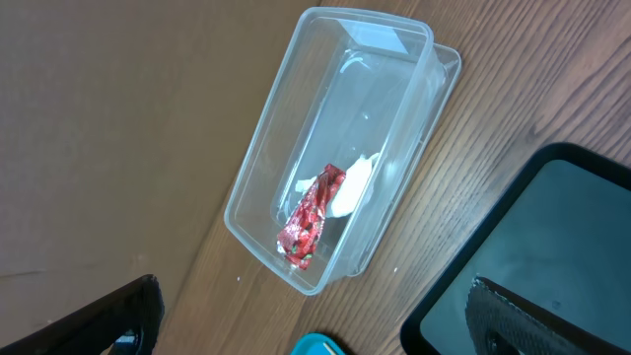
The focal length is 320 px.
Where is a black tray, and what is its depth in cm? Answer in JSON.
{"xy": [566, 152], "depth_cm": 31.0}
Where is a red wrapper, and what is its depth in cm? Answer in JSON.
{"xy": [299, 236], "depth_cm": 40.9}
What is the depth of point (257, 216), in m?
0.49
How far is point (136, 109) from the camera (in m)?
0.42
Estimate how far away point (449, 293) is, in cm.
36.5
